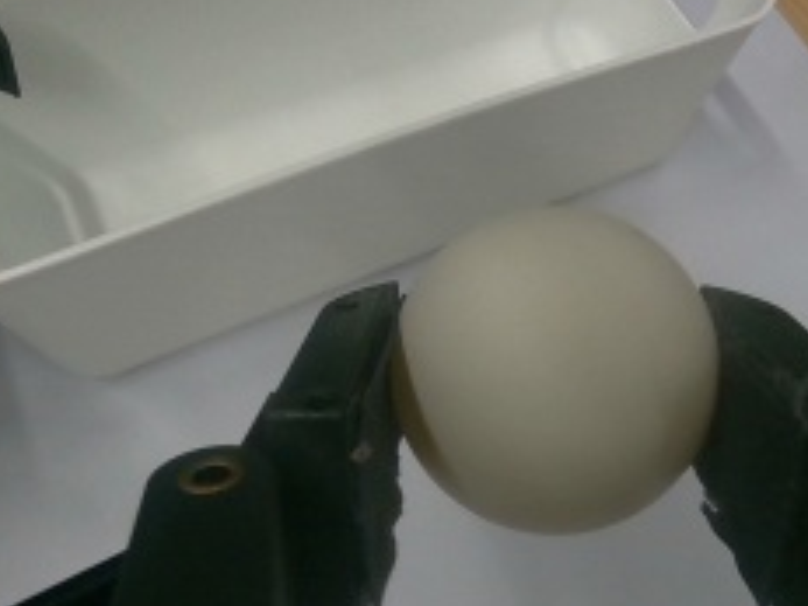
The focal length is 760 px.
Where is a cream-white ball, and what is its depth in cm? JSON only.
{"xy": [554, 369], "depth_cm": 8.0}
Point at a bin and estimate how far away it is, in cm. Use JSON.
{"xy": [309, 82], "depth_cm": 31.8}
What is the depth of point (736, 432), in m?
0.08
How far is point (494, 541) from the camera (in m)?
0.27
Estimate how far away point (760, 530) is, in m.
0.08
